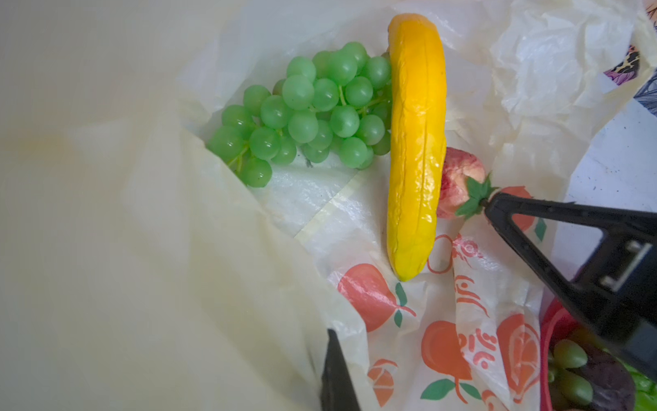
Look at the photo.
camera to the yellow banana at (x=415, y=146) distance pls

The yellow banana at (x=415, y=146) sits 16.6 cm from the camera.

What distance is the surface at (x=341, y=239) from the camera at?

Along the camera's viewing axis, the surface at (x=341, y=239) is 20.0 cm out.

Estimate, in the real 3D scene, the distance from the surface at (x=290, y=163) to the yellow banana at (x=415, y=146).

Taking depth into account, the surface at (x=290, y=163) and the yellow banana at (x=415, y=146) are 7.9 cm apart.

How far from the camera would you say the surface at (x=605, y=330) is?

The surface at (x=605, y=330) is at a depth of 14.2 cm.

Compute the depth of the surface at (x=290, y=163) in camera coordinates.

The surface at (x=290, y=163) appears at a camera distance of 17.7 cm.

Tell me which of the surface at (x=563, y=329) and the surface at (x=421, y=264) sits nearer to the lens.

Looking at the surface at (x=563, y=329) and the surface at (x=421, y=264), what sits nearer the lens is the surface at (x=421, y=264).

From where this photo was taken, how far away is the surface at (x=382, y=254)?

The surface at (x=382, y=254) lies at roughly 21.1 cm from the camera.

